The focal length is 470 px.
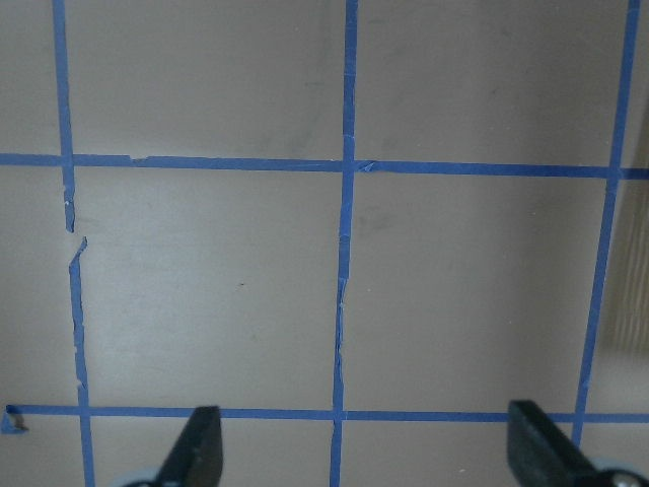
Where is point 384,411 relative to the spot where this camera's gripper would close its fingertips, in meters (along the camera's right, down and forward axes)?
(0.045, 0.106, 0.299)

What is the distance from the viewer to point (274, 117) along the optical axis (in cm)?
40.6

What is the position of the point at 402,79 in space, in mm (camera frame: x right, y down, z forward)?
(64, -140, 402)

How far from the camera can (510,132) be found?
16.20 inches

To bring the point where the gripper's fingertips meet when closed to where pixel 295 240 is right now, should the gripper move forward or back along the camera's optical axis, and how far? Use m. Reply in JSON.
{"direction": "forward", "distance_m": 0.266}

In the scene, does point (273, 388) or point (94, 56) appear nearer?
point (94, 56)

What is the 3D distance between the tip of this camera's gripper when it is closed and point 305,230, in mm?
275

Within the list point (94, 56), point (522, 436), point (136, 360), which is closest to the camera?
point (522, 436)

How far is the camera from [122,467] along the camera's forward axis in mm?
466

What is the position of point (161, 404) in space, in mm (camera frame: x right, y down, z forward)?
(-159, 155, 454)

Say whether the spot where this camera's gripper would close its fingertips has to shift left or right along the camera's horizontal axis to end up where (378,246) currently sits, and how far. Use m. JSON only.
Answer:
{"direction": "right", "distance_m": 0.036}

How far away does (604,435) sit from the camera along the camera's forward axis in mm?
468

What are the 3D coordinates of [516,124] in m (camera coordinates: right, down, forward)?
(0.165, -0.104, 0.410)

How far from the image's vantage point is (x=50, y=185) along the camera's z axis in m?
0.413

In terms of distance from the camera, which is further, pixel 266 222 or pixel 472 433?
pixel 472 433

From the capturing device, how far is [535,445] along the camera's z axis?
125mm

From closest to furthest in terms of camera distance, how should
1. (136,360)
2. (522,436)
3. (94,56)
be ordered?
(522,436), (94,56), (136,360)

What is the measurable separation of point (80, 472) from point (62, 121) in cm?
33.9

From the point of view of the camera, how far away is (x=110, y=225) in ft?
1.381

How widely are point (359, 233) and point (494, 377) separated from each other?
0.193 m

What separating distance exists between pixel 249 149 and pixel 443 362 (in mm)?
268

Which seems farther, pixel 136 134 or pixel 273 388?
pixel 273 388

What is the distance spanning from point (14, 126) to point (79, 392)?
250 millimetres

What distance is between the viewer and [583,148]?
415mm

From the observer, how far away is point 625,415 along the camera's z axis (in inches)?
18.27

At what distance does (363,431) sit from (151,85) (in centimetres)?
37.3

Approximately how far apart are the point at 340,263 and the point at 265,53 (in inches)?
7.57
